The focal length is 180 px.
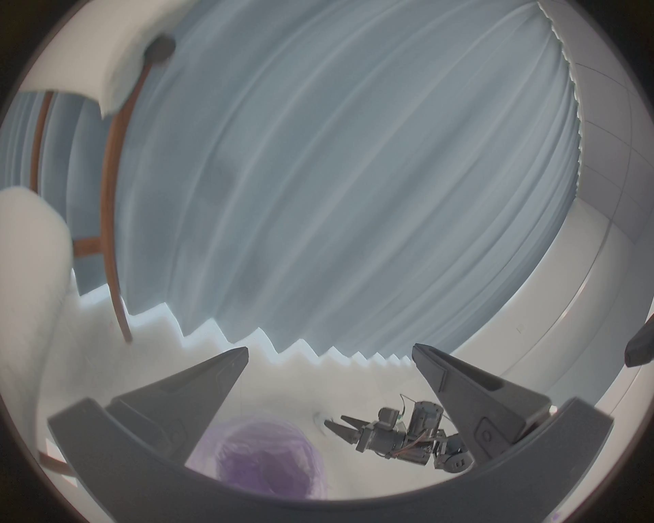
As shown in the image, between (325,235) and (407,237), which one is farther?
(407,237)

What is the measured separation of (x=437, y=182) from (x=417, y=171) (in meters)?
0.060

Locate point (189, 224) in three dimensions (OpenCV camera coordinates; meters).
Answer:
(-0.342, -0.092, 0.362)

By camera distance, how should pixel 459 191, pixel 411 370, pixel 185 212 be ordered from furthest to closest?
1. pixel 411 370
2. pixel 459 191
3. pixel 185 212

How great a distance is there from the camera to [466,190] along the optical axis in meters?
0.469

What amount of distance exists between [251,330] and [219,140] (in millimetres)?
624

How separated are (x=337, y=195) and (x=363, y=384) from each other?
96.3 centimetres

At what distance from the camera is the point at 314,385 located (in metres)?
0.674

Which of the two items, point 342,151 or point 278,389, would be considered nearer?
point 342,151

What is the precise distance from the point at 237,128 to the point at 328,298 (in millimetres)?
500

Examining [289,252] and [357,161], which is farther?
[289,252]

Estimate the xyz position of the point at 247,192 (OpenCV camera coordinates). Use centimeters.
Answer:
(-15.4, -13.3, 30.6)

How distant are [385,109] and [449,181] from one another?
0.250 metres

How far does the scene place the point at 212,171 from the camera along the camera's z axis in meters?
0.309

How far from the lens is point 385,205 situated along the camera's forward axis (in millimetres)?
448

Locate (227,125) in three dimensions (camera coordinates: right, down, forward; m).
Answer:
(-0.210, -0.286, 0.277)

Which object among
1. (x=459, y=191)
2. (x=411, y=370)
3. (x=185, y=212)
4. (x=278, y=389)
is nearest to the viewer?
(x=185, y=212)

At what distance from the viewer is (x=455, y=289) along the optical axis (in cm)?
77.8

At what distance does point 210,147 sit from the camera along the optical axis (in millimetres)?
295

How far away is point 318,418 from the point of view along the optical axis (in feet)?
1.796

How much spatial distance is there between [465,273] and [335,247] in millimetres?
684

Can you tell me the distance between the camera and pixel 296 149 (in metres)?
0.326

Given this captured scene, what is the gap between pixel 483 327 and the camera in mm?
1498
